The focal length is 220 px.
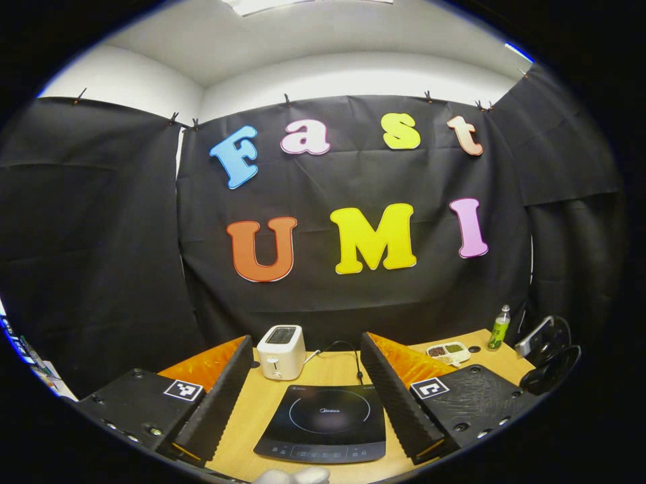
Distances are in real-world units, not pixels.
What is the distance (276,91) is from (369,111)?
78.2 cm

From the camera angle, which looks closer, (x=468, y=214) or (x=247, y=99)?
(x=468, y=214)

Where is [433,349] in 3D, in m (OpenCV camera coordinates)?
(0.418, 0.451, 0.632)

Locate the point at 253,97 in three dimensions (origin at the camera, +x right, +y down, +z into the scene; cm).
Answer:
(-48.4, -120.9, 116.9)

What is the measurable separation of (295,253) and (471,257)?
782 millimetres

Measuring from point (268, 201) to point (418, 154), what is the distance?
730 millimetres

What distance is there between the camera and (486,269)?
2.542 ft

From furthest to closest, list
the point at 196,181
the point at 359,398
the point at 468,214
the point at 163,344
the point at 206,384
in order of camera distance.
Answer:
the point at 196,181 → the point at 468,214 → the point at 163,344 → the point at 359,398 → the point at 206,384

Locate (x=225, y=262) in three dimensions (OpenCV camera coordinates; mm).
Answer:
(-428, 101, 870)

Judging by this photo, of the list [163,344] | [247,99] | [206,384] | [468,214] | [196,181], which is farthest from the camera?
[247,99]

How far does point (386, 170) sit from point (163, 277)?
109.5cm

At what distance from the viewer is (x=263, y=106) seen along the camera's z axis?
0.913m

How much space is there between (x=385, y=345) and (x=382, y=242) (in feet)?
2.494

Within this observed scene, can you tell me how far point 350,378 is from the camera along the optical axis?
22.40 inches

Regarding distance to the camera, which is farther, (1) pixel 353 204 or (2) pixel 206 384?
(1) pixel 353 204

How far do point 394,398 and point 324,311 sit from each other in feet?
2.659

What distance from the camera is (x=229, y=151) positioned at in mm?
899

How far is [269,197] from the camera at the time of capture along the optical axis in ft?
2.902

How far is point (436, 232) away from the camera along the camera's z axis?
829mm

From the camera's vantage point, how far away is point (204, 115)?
1180mm

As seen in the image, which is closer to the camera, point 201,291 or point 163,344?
point 163,344

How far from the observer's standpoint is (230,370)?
8.9 centimetres

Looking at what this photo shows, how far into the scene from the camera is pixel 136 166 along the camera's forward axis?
0.621 meters
